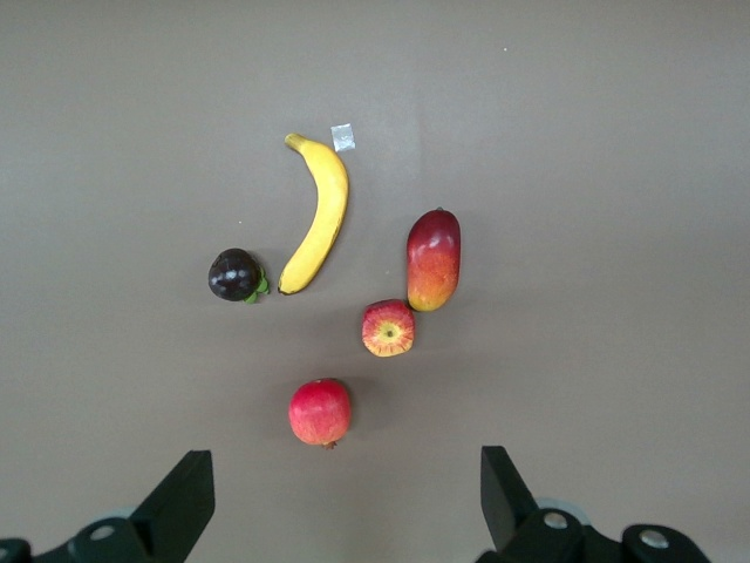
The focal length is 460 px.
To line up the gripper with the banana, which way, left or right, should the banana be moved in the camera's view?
right
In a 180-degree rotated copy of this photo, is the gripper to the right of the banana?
no
